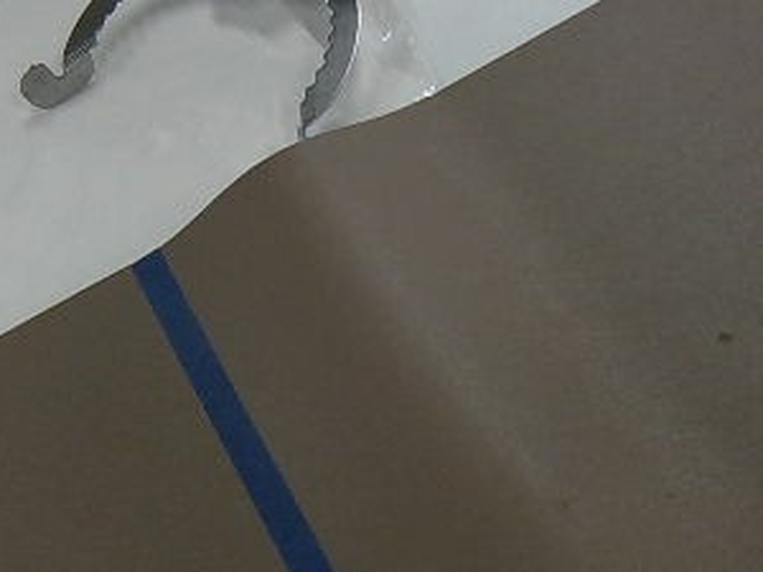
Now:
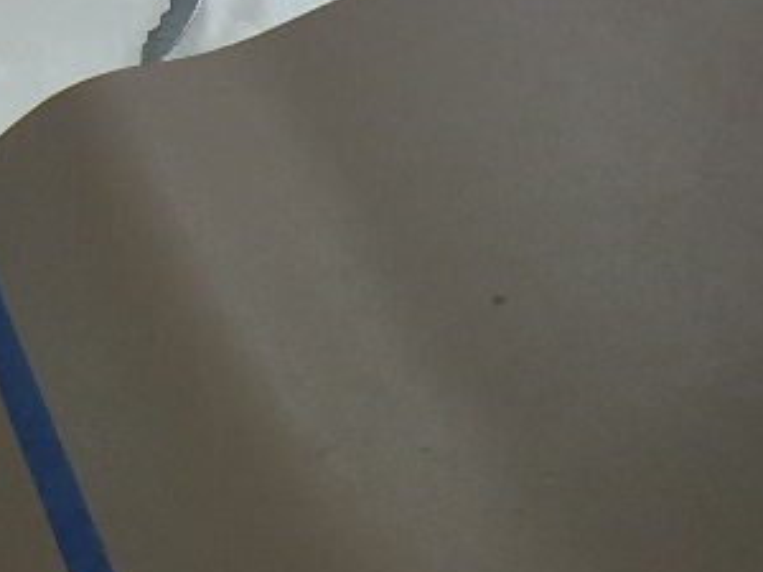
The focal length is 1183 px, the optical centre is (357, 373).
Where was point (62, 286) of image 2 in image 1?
[283, 353]
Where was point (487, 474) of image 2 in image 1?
[736, 516]
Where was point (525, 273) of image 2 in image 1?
[749, 308]
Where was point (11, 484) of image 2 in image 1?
[257, 553]
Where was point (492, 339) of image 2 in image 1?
[723, 378]
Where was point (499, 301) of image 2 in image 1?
[726, 338]
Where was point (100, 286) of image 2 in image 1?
[320, 351]
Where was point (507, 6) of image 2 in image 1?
[694, 39]
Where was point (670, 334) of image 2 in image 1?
out of view
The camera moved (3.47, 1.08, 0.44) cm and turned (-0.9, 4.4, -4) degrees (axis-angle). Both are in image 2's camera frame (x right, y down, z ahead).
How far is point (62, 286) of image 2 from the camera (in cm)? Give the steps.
Same point in image 1: (283, 353)
Lens distortion: small
Corrected for the turn = (283, 353) rotated by (0.9, -4.4, 4) degrees = (193, 326)
Disparity in x = 193 - 62 = 131 px
Pixels from centre = 193 - 357 = -164 px
Depth = (focal length · move right - pixels from centre · move ahead) / disparity = (1183 · 3.47 - (-164) · 0.44) / 131 = (4105.01 - (-72.16)) / 131 = 4177.17 / 131 = 31.9 cm
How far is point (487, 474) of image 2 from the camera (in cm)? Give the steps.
Same point in image 1: (736, 516)
Lens distortion: small
Corrected for the turn = (736, 516) rotated by (0.9, -4.4, 4) degrees = (628, 517)
Disparity in x = 628 - 487 = 141 px
Pixels from centre = 628 - 357 = 271 px
Depth = (focal length · move right - pixels from centre · move ahead) / disparity = (1183 · 3.47 - 271 · 0.44) / 141 = (4105.01 - 119.24) / 141 = 3985.77 / 141 = 28.3 cm
